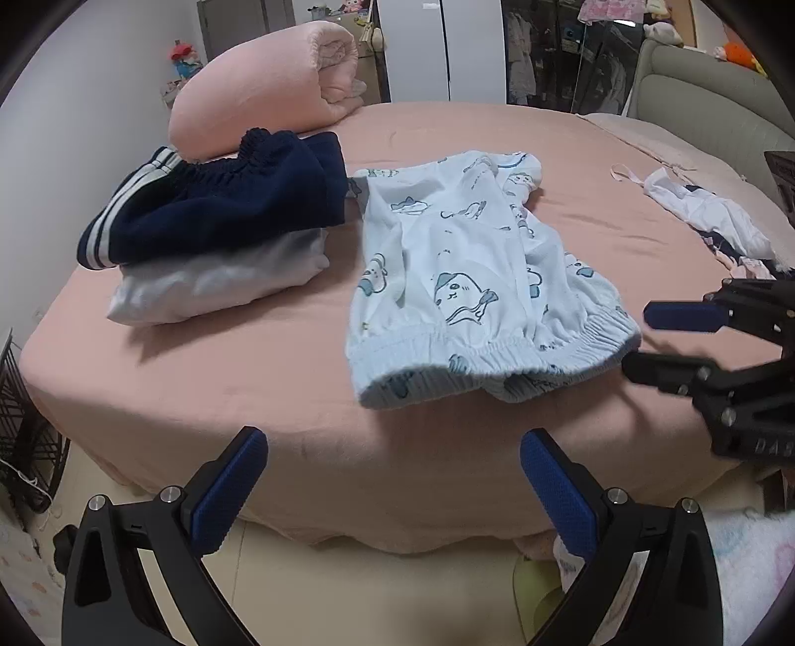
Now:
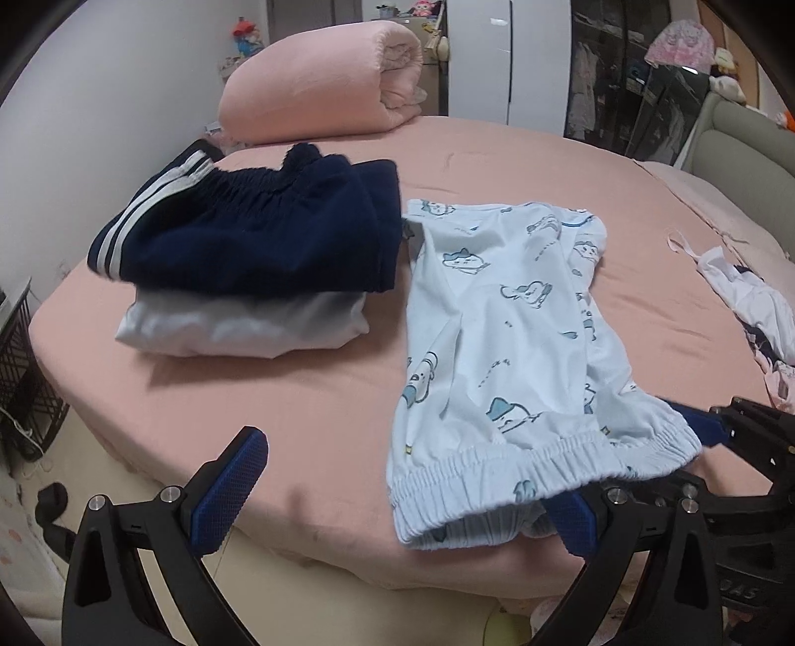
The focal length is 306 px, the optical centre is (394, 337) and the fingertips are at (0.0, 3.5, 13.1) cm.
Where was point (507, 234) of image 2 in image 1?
[446, 178]
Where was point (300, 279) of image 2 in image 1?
[266, 220]
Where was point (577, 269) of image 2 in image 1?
[511, 191]
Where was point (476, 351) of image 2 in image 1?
[425, 256]
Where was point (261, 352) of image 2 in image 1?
[238, 299]
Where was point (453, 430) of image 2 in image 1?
[404, 312]
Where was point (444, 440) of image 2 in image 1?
[397, 318]
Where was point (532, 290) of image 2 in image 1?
[470, 210]
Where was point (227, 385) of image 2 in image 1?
[211, 337]
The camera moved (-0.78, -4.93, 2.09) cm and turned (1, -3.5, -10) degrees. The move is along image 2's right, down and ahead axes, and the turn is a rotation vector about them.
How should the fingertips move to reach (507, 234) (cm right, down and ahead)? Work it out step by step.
In image 1: (446, 178)
Lens distortion: too large to triangulate
Estimated depth: about 25.5 cm
Right of the camera: about 10.4 cm
Down from the camera: about -9.5 cm
Offset = (right, down, depth) - fingertips = (10.4, -9.5, 25.5) - (0.0, 3.5, 13.1) = (10.4, -13.0, 12.4) cm
Between the fingers? no
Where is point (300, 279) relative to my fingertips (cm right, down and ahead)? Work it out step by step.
In image 1: (266, 220)
Lens distortion: too large to triangulate
Estimated depth: about 14.5 cm
Right of the camera: about -4.7 cm
Down from the camera: about -2.9 cm
Offset = (right, down, depth) - fingertips = (-4.7, -2.9, 14.5) - (0.0, 3.5, 13.1) = (-4.7, -6.4, 1.4) cm
Between the fingers? no
